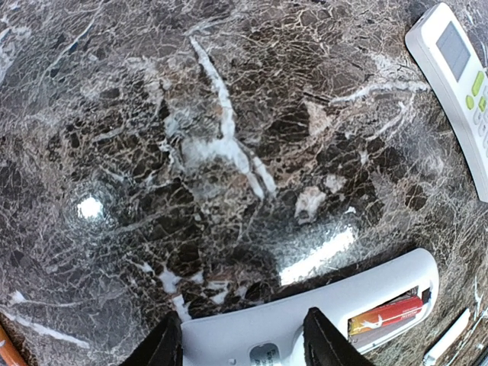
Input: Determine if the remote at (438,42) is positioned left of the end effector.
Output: no
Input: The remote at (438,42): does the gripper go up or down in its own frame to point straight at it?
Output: Shift up.
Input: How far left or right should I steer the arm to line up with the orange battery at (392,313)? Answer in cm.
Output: It comes to 7.0 centimetres to the right.
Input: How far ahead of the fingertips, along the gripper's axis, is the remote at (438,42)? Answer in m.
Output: Something like 0.061 metres.
